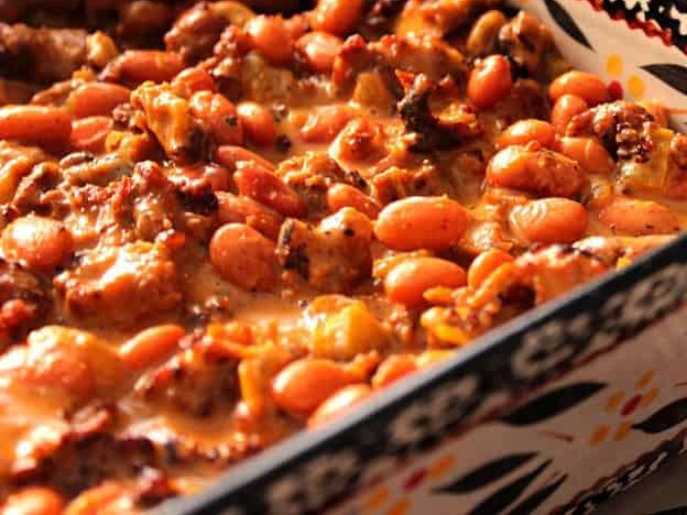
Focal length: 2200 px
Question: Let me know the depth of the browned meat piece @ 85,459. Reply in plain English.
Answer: Relative to the camera, the browned meat piece @ 85,459 sits at a depth of 32.9 centimeters.

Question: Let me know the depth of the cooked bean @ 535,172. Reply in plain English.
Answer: Relative to the camera, the cooked bean @ 535,172 sits at a depth of 38.9 centimeters.

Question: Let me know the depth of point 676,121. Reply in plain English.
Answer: Relative to the camera, point 676,121 sits at a depth of 40.4 centimeters.

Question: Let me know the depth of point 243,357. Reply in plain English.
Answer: Relative to the camera, point 243,357 sits at a depth of 34.1 centimeters.

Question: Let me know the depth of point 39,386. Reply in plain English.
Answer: Relative to the camera, point 39,386 sits at a depth of 33.9 centimeters.

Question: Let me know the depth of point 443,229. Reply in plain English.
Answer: Relative to the camera, point 443,229 sits at a depth of 37.4 centimeters.

